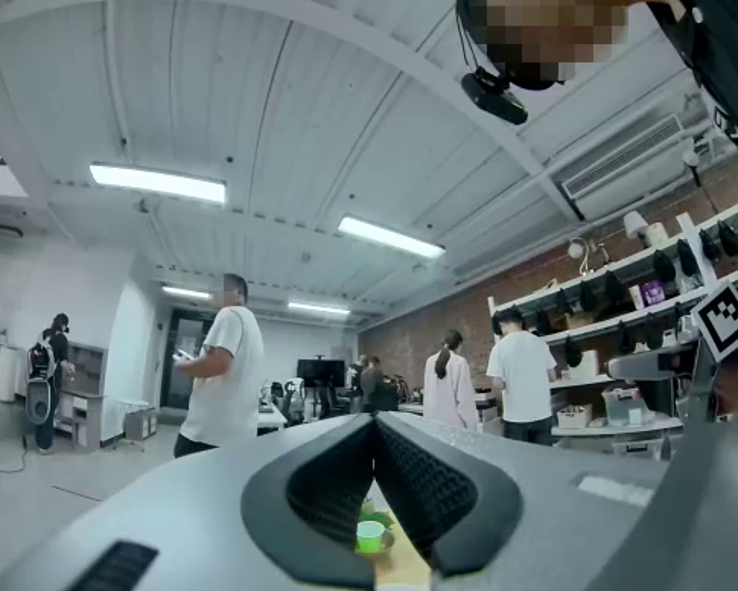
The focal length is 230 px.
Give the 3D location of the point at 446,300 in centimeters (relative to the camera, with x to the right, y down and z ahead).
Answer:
(134.9, 9.3, 387.1)

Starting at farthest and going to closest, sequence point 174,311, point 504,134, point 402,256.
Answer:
point 174,311
point 402,256
point 504,134

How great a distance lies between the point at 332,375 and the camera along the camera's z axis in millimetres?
5524

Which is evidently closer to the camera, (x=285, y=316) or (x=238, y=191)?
(x=238, y=191)

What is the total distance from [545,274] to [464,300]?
1.317 meters

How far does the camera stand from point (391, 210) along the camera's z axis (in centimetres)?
242.6

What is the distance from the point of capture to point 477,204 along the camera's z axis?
7.497 ft

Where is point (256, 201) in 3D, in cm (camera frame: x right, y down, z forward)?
(-119.0, -99.0, 219.9)

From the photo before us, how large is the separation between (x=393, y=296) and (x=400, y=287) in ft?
1.618

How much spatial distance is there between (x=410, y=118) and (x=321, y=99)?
2.131 ft

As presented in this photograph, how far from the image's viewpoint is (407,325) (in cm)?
471.6

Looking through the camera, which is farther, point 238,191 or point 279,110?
point 238,191

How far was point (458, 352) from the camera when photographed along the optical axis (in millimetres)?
3435

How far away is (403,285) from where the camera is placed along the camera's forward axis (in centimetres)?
432.2

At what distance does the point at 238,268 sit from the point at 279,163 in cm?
239.1

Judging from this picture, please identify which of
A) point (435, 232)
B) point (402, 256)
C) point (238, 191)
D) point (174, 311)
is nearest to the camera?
point (238, 191)

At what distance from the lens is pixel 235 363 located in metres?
1.020

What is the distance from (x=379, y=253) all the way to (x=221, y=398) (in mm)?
2545

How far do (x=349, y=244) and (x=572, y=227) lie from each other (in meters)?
2.786

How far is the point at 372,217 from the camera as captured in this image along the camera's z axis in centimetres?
252.1

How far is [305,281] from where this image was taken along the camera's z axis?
411.4cm

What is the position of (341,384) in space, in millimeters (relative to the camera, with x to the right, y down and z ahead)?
(-696, 2253, 5566)

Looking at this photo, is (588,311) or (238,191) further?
(238,191)
